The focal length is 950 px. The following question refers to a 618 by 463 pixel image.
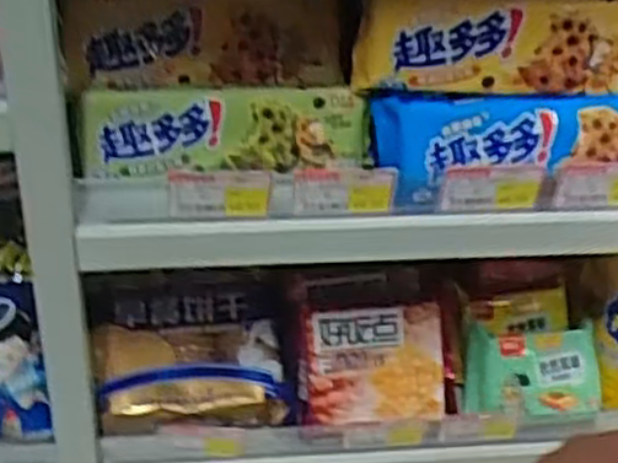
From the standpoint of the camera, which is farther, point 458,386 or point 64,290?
point 458,386

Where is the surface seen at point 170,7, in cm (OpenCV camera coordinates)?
(-10.4, -16.7, 70.5)

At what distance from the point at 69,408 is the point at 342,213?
286 millimetres

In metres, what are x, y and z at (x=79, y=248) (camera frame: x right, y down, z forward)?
(-0.159, 0.012, 0.648)

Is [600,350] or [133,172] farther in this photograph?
[600,350]

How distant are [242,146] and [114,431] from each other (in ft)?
0.94

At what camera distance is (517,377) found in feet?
2.80

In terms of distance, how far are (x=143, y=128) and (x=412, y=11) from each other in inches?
8.04

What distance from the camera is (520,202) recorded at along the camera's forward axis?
68.3 cm

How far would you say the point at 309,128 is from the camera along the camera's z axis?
687 mm

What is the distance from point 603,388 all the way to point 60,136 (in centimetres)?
55.0

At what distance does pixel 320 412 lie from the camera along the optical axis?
2.725 ft

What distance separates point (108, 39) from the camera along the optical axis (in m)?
0.71

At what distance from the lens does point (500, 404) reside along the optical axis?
0.85 metres

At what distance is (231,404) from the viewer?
0.82 metres

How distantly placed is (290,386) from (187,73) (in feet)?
0.96

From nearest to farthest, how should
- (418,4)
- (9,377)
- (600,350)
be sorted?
(418,4) → (9,377) → (600,350)

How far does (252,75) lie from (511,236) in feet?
0.75

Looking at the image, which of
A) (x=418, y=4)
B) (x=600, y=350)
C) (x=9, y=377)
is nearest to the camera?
(x=418, y=4)

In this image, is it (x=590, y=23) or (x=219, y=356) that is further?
(x=219, y=356)

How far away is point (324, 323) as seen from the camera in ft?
2.72

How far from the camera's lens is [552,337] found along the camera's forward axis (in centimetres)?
86.0

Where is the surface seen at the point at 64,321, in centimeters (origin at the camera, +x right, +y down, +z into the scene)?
(-18.2, 6.7, 69.6)
